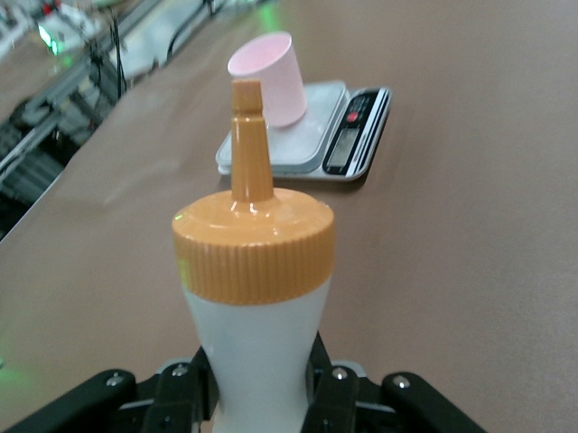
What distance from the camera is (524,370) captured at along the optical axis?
22.8 centimetres

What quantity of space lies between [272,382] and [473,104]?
0.382 metres

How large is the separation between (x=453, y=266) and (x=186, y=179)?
37.5 centimetres

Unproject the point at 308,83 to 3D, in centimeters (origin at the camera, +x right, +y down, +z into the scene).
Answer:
(2.6, -20.6, 53.4)

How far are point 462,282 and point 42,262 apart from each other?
0.573 m

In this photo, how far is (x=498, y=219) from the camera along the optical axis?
0.967 feet

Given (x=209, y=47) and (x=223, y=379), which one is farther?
(x=209, y=47)

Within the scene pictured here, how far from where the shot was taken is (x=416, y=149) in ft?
1.227

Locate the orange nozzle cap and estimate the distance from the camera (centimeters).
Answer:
(253, 244), 8.9 centimeters

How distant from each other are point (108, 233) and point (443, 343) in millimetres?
457

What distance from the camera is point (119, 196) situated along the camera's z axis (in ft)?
1.811

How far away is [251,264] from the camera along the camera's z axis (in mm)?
91

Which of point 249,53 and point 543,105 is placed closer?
point 543,105

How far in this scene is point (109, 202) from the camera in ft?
1.811

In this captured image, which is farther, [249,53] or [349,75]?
[349,75]

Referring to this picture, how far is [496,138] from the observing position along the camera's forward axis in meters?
0.344

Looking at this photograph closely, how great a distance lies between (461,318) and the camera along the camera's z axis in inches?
10.26

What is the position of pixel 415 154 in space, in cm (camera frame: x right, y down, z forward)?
(13.2, -6.7, 37.0)

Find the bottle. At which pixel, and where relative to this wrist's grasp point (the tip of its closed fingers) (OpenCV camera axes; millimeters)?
(256,352), offset (0, -19, -57)
